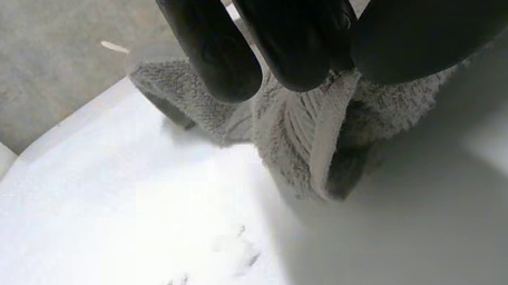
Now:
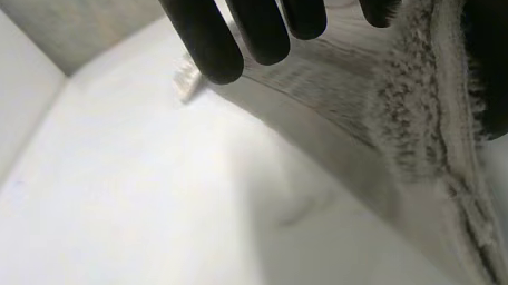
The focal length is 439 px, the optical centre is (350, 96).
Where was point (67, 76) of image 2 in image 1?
[17, 154]
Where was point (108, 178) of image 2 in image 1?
[22, 268]
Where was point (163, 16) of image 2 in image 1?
[109, 86]
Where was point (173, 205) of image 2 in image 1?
out of view
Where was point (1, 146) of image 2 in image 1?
out of view
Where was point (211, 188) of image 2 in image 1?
[99, 276]
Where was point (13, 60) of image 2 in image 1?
out of view
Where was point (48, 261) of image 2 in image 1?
out of view
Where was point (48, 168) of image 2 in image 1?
out of view
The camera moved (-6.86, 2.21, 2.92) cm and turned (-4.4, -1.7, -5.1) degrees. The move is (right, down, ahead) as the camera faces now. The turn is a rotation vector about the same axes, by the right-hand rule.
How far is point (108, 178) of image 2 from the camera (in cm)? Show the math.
In image 1: (22, 268)
Lens distortion: small
Without the rotation = (22, 268) rotated by (4.4, 1.7, 5.1) degrees = (37, 199)
Parallax in x = 37 - 108 = -71 px
Pixels from centre = 37 - 350 = -313 px
Depth = (focal length * move right - pixels from centre * move ahead) / parallax = (439 * (-6.86) - (-313) * 2.92) / (-71) = (-3011.54 - (-913.96)) / (-71) = -2097.58 / (-71) = 29.5 cm
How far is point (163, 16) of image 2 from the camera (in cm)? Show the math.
In image 1: (109, 86)
Lens distortion: small
Without the rotation = (109, 86) rotated by (4.4, 1.7, 5.1) degrees = (127, 32)
Parallax in x = 127 - 163 = -36 px
Pixels from centre = 127 - 350 = -223 px
Depth = (focal length * move right - pixels from centre * move ahead) / parallax = (439 * (-6.86) - (-223) * 2.92) / (-36) = (-3011.54 - (-651.16)) / (-36) = -2360.38 / (-36) = 65.6 cm
